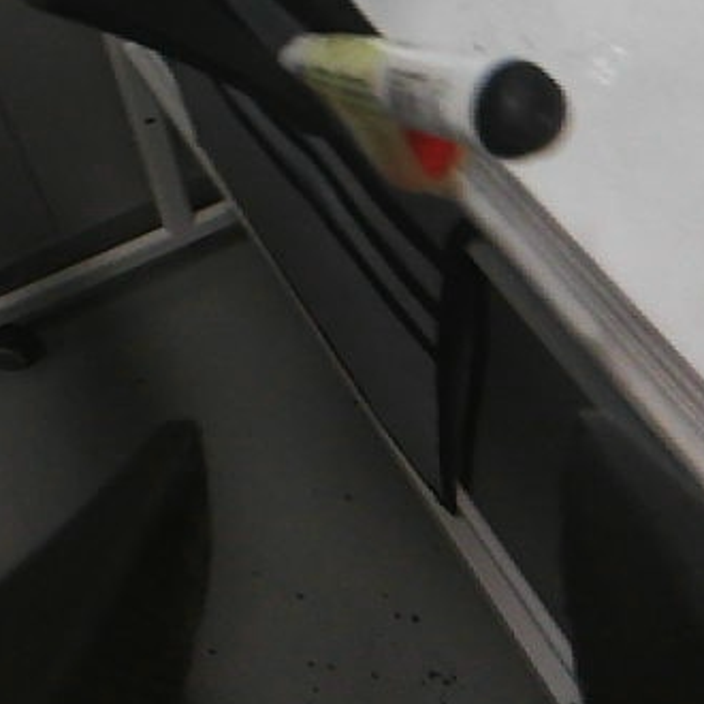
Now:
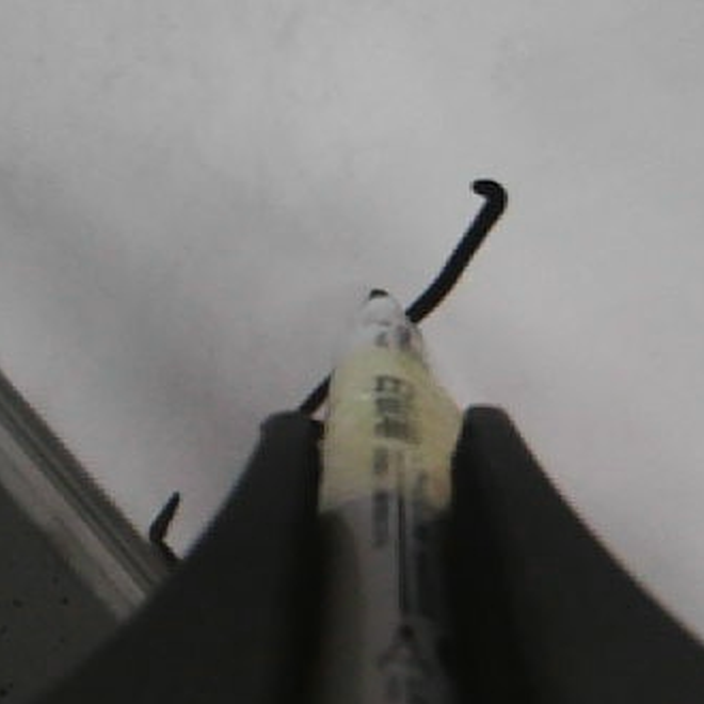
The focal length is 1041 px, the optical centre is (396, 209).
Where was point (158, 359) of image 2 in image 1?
[693, 192]
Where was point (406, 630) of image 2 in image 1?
moved
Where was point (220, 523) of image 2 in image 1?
on the gripper
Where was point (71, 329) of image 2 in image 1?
[612, 173]
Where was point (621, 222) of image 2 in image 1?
out of view
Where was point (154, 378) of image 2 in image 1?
[688, 208]
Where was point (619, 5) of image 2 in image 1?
out of view
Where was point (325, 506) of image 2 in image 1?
on the gripper
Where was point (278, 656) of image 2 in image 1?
on the gripper
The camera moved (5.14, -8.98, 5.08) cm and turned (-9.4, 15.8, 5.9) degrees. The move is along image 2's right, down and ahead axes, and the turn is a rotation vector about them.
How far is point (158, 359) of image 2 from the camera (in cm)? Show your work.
In image 1: (693, 192)
Lens distortion: small
Without the rotation = (693, 192) rotated by (9.4, -15.8, -5.9) degrees = (389, 7)
Shift in y = 7 − 359 = -352 px
Pixels from centre = 7 − 209 = -202 px
Depth = (focal length × move down − pixels from centre × move ahead) ÷ shift = (1041 × (-8.98) − (-202) × 5.08) ÷ (-352) = (-9348.18 − (-1026.16)) ÷ (-352) = -8322.02 ÷ (-352) = 23.6 cm
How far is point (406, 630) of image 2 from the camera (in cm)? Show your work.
In image 1: it moved, so can't triangulate
Depth by eye ≈ 9.6 cm
